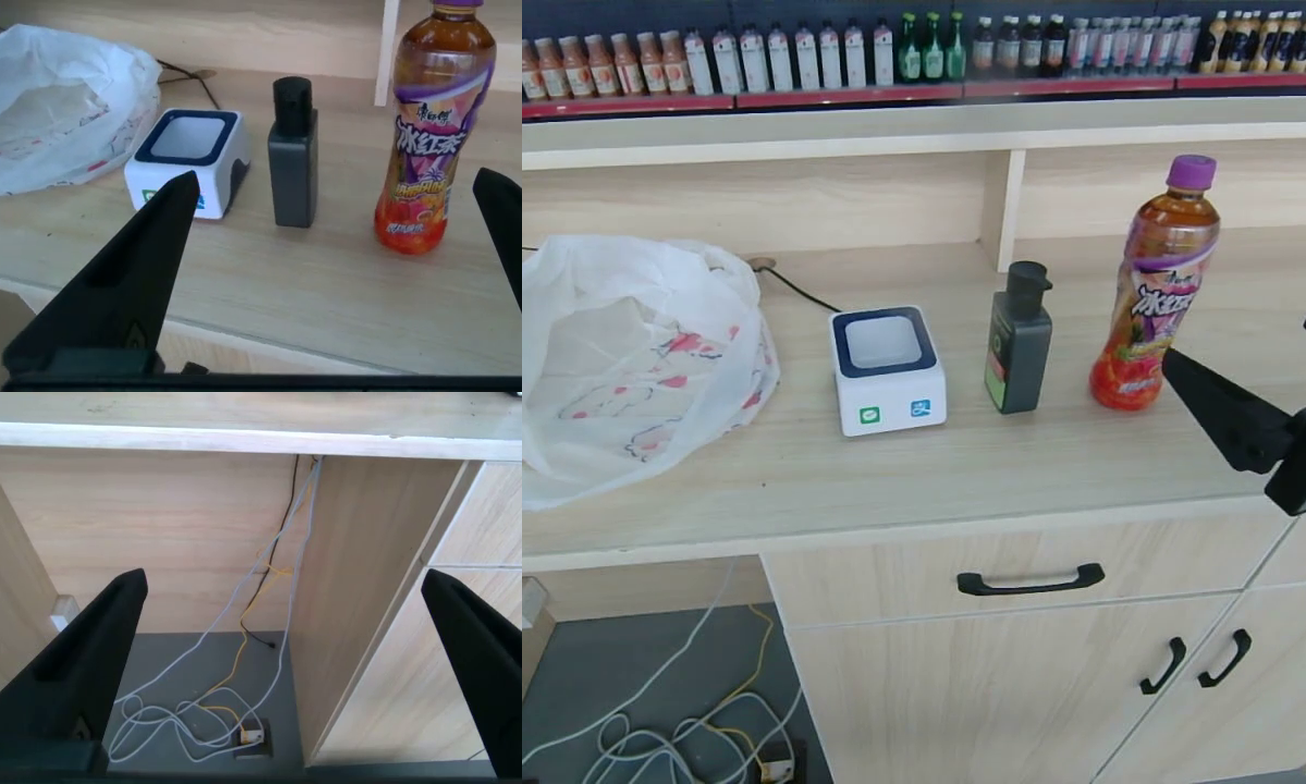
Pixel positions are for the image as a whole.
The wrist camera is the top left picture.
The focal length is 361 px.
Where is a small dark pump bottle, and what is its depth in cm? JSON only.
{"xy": [291, 153], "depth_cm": 29.0}
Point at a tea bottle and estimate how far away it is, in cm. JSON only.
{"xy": [434, 128], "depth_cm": 23.9}
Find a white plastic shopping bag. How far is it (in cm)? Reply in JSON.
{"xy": [47, 104], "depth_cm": 56.5}
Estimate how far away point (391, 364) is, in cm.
24.9
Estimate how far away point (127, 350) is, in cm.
6.1
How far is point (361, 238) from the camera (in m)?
0.34
